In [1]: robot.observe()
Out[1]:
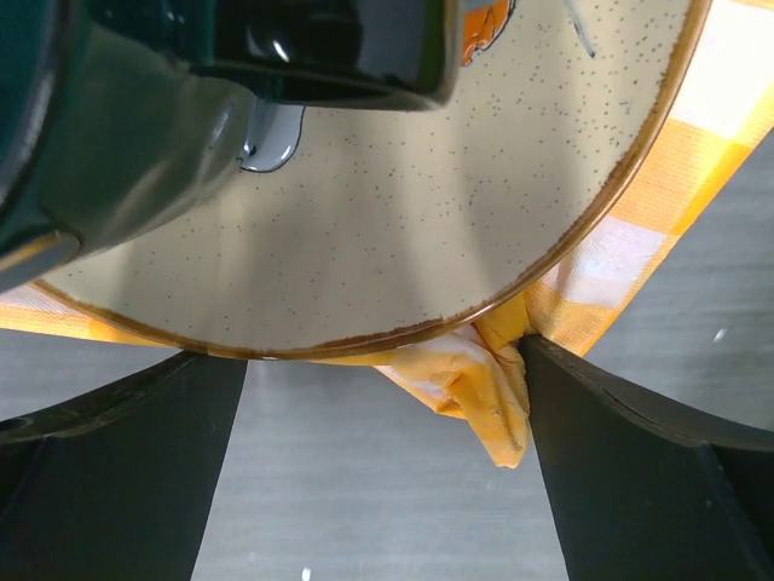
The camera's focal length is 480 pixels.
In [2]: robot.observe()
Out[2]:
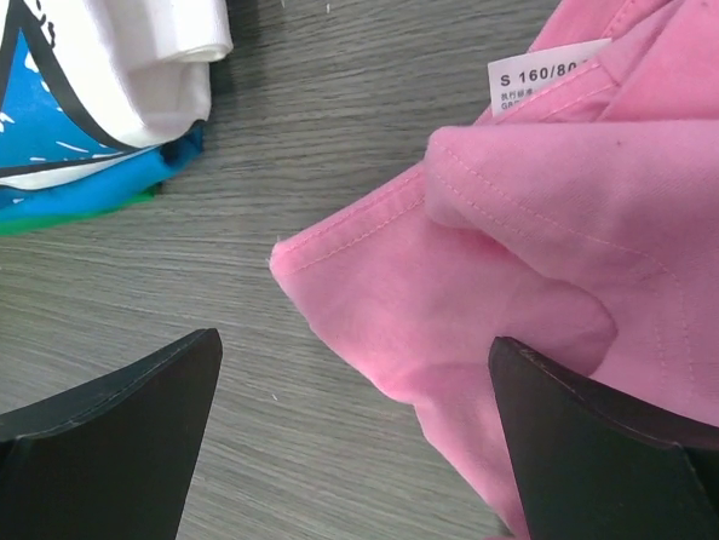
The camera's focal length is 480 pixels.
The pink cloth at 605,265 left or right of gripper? Right.
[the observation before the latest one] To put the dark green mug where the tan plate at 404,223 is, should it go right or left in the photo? Right.
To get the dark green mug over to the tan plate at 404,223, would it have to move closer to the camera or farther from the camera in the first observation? Farther.
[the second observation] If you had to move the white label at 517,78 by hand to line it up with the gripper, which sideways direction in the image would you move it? Left.
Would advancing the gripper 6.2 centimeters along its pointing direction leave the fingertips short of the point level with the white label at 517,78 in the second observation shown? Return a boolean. False
